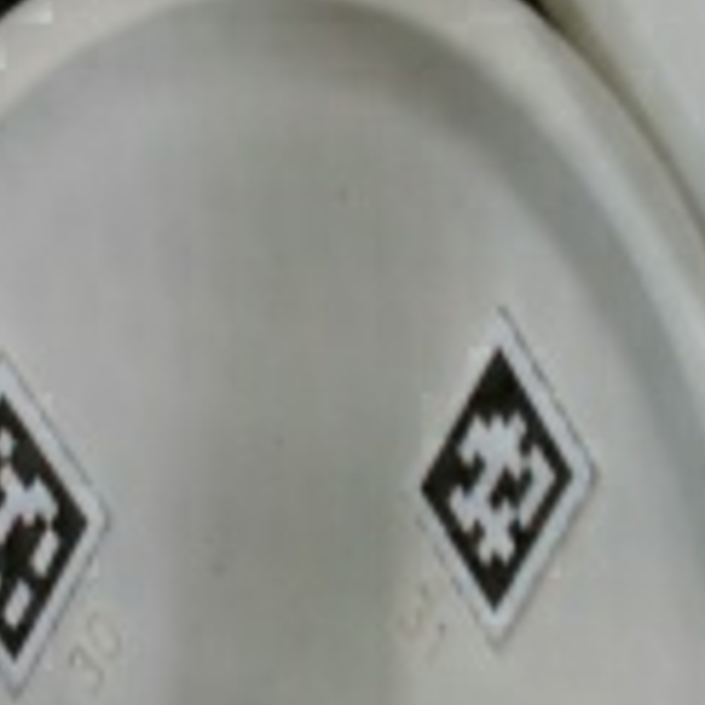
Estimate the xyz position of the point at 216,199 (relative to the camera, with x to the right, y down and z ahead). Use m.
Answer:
(-0.024, -0.015, 0.159)

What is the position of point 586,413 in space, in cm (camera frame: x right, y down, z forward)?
(4.3, 0.6, 17.4)

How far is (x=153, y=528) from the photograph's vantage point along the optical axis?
162 mm

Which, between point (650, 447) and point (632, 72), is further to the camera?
point (650, 447)

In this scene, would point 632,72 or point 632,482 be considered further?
point 632,482

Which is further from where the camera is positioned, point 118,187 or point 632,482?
point 632,482

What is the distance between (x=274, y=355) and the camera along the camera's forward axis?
163mm

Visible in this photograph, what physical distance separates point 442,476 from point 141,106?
0.217ft

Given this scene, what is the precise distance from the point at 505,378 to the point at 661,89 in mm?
38

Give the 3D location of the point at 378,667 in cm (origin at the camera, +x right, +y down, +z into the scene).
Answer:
(0.5, 3.3, 17.2)

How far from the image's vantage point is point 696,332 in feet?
0.544

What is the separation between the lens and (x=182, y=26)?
0.500 ft

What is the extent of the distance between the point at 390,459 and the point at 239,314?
0.104 ft

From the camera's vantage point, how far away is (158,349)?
0.159 meters

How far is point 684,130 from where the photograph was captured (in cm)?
15.5

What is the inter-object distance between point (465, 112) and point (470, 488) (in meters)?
0.039

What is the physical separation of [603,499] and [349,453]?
0.048 metres

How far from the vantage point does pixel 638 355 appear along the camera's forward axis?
0.174 m

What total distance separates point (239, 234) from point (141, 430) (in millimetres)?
27

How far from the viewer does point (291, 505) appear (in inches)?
6.55

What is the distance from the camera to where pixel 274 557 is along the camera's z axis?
16.7 cm
